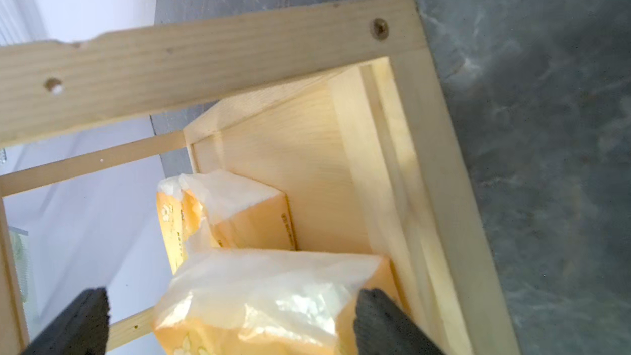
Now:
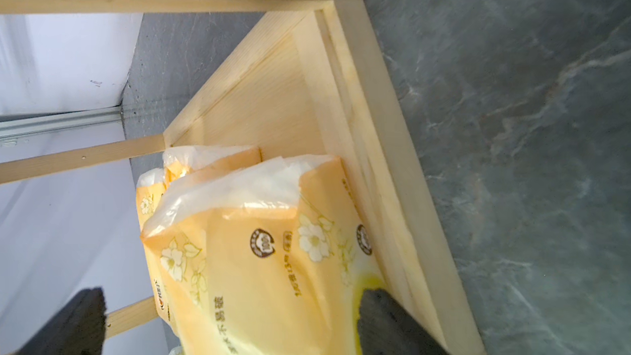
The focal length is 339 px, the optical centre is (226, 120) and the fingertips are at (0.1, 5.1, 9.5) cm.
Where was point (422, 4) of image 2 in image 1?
out of view
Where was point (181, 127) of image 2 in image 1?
[201, 132]
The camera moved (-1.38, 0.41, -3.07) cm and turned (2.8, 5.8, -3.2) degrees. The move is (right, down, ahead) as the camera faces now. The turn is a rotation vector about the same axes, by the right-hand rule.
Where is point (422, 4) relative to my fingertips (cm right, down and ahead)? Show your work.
In image 1: out of view, so can't triangulate
Depth by eye ≈ 13.1 cm
Right of the camera ≈ 7.6 cm
Down from the camera ≈ -4.2 cm
From the fingertips = (right, down, depth) − fingertips = (7.6, -4.2, 13.1) − (0.1, 5.1, 9.5) = (7.5, -9.3, 3.6) cm
Is that point where the fingertips would close? no
